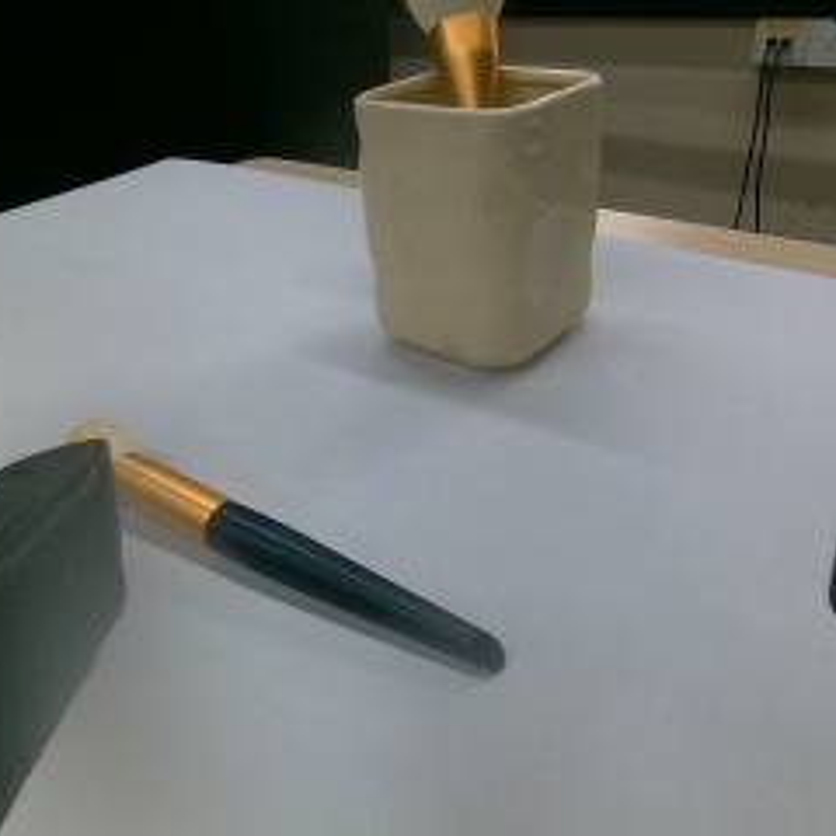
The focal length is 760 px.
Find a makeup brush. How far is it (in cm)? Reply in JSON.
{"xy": [252, 538], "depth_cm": 22.8}
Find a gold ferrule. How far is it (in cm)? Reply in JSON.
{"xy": [475, 92], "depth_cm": 31.9}
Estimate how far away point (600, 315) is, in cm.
36.3
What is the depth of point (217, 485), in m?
0.274
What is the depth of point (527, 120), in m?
0.265
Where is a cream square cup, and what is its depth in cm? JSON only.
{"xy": [475, 175], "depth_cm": 27.4}
